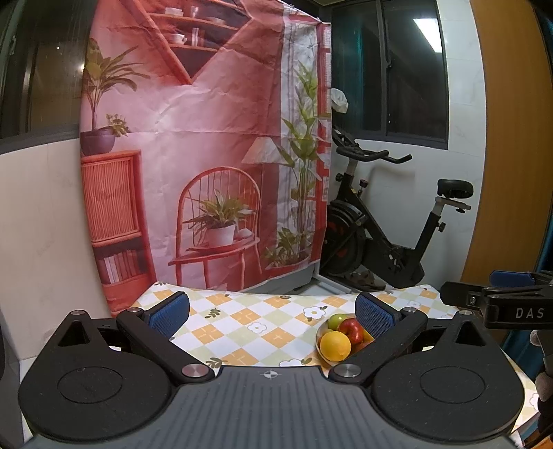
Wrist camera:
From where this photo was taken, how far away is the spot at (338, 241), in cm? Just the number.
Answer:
159.8
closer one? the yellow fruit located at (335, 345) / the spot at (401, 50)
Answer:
yellow fruit located at (335, 345)
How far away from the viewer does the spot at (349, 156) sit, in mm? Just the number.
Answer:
1248
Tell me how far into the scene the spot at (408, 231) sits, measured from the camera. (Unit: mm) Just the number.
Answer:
1509
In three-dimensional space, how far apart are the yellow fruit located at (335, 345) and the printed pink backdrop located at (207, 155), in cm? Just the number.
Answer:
80.4
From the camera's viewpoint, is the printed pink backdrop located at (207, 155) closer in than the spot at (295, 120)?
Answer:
yep
